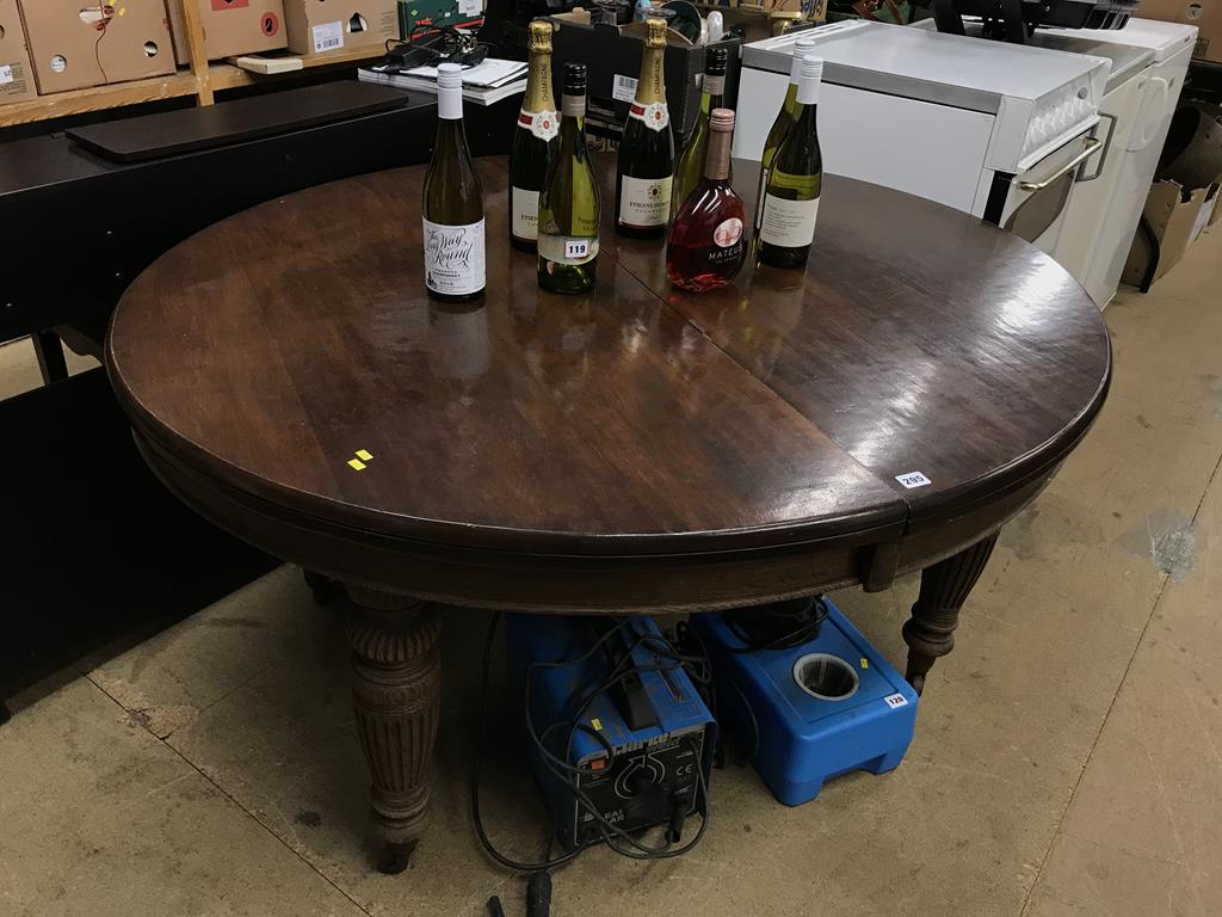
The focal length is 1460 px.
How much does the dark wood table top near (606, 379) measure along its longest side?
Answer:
approximately 1.34m
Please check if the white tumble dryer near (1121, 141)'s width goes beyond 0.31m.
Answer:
yes
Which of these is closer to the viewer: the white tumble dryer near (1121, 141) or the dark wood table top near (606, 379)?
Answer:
the dark wood table top
